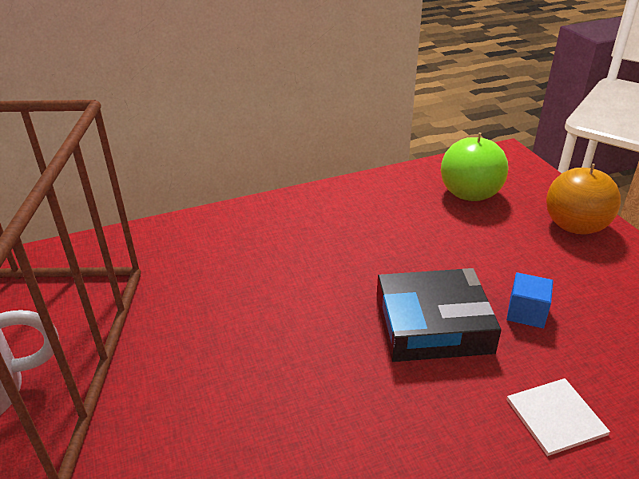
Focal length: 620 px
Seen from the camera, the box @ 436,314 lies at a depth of nineteen inches.
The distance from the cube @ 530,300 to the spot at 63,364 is fourteen inches.
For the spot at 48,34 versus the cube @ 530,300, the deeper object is the spot at 48,34.
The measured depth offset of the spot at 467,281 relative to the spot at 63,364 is five inches.
